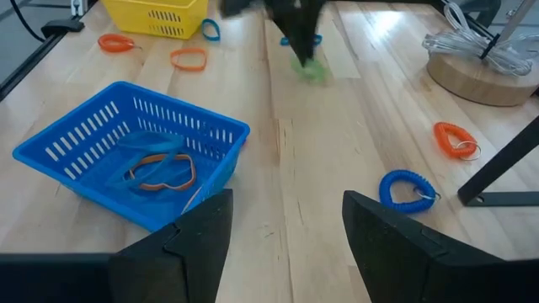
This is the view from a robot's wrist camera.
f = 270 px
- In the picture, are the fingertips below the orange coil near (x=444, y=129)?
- yes
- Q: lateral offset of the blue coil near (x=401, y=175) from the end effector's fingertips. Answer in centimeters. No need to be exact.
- 12 centimeters right
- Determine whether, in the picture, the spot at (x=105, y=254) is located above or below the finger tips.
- below
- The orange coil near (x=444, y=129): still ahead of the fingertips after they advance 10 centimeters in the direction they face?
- yes
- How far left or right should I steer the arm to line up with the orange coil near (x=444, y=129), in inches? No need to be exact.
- 8 inches right
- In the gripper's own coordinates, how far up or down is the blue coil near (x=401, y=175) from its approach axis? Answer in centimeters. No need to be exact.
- 6 centimeters down
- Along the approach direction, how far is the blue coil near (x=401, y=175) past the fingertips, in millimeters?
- 152 millimeters
